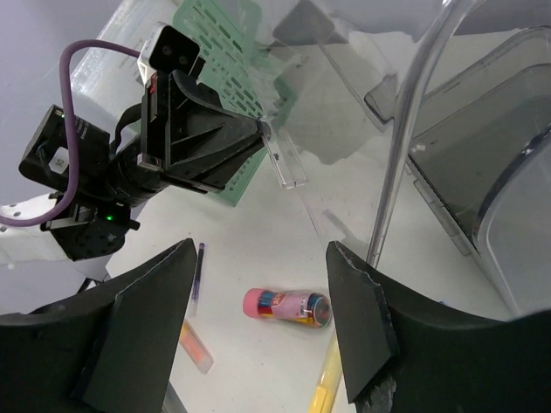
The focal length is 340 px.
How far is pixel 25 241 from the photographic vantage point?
34.1 centimetres

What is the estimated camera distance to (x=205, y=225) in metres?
0.69

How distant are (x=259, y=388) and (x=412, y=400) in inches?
17.18

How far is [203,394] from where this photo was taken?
0.50m

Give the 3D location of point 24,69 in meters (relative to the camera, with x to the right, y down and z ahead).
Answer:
(-0.510, -0.278, 0.689)

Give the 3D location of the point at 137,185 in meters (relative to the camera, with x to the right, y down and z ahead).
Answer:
(-0.132, -0.020, 0.325)

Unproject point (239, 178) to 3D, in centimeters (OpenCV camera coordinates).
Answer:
(-6.8, -5.3, 65.1)

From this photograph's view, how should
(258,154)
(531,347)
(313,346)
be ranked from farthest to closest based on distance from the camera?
(258,154)
(313,346)
(531,347)

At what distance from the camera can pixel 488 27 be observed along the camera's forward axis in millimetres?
488

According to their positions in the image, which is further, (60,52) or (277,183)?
(60,52)

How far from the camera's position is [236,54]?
0.58 m

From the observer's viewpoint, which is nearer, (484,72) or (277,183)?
(484,72)

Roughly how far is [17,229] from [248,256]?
1.068 ft

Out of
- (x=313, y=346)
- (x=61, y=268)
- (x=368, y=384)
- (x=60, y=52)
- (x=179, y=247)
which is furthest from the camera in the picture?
(x=61, y=268)

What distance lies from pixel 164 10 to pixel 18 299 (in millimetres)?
733

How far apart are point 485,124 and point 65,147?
1.494 feet

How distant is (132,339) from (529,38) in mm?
431

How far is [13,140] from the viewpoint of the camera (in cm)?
71.0

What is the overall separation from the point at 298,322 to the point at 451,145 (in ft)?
0.96

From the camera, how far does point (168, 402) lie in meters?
0.54

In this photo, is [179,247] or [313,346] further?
[313,346]

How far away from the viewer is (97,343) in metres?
0.07

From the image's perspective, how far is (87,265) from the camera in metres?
0.88
